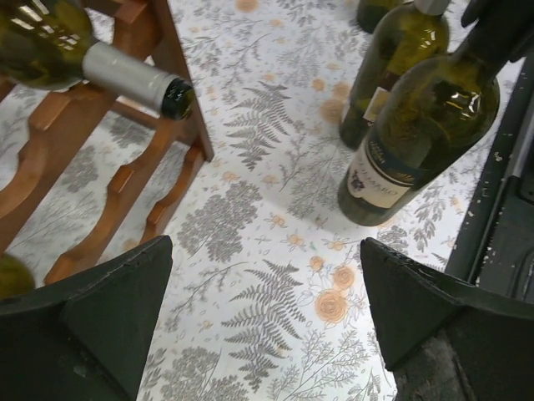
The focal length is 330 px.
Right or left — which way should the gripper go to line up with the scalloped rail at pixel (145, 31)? Left
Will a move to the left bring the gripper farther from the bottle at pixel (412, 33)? Yes
